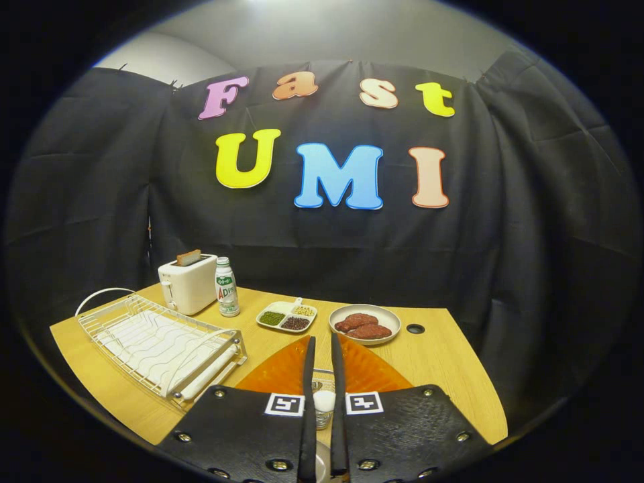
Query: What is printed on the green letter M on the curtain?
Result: The M is blue, not green.
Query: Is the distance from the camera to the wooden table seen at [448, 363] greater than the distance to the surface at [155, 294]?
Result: no
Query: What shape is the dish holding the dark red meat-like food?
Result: Round
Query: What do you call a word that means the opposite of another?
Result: An antonym.
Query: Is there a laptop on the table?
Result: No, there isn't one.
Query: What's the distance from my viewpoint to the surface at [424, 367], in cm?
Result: 36.2 centimetres
